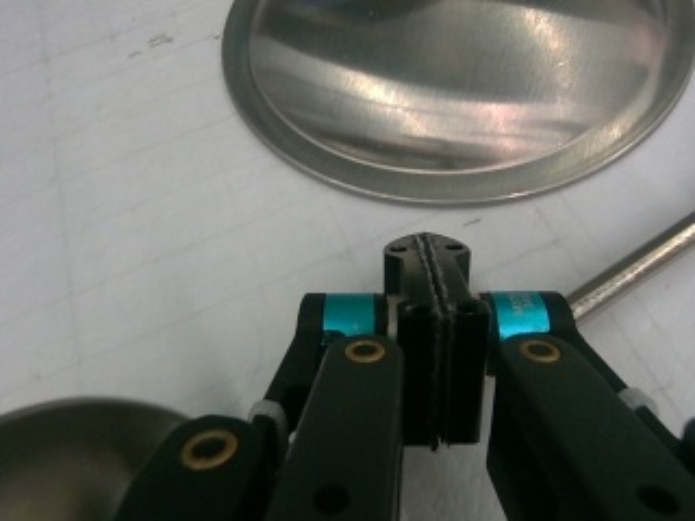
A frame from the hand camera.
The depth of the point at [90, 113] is 6.1 inches.
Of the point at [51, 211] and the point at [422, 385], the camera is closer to the point at [422, 385].
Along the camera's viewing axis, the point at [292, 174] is 5.2 inches out.
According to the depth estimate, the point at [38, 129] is 6.1 inches from the camera.
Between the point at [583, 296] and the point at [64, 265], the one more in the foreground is the point at [583, 296].
